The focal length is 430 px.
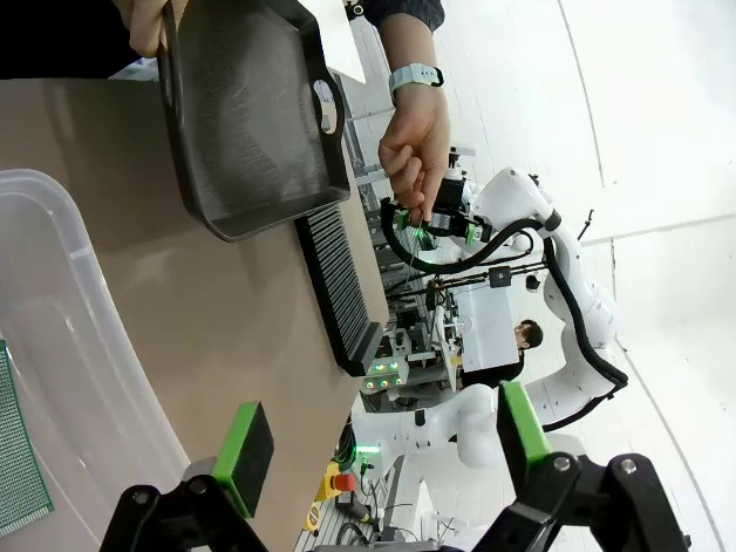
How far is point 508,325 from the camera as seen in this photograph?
8.579ft

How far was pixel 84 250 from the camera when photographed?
7.41 inches

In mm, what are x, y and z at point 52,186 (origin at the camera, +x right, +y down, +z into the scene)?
(-156, -45, 167)

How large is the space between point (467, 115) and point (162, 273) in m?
4.026

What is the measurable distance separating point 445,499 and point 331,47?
330.6cm

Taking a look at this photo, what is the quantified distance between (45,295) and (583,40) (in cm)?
458.3

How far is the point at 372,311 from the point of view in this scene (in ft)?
3.153

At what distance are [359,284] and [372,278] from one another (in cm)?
14.5

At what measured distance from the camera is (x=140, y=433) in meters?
0.221

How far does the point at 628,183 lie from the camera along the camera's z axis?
376.7 centimetres

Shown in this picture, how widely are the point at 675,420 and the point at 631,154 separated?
2.641 meters

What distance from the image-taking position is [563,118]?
3.711 metres

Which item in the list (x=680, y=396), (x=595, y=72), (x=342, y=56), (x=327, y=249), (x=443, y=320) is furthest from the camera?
(x=595, y=72)

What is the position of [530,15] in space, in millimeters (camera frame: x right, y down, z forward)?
(1583, -2555, 3414)

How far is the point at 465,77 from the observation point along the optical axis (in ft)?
12.360

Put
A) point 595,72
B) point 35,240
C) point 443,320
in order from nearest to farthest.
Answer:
point 35,240 < point 443,320 < point 595,72

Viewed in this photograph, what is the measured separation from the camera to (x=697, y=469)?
7.957ft

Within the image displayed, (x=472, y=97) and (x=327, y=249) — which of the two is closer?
(x=327, y=249)

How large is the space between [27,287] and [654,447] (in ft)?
13.034

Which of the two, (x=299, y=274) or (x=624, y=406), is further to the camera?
(x=624, y=406)

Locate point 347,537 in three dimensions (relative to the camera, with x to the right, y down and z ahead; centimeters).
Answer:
(-5.3, 66.9, 94.8)

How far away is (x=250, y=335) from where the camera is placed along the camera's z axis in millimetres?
511

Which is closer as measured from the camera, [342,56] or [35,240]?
[35,240]
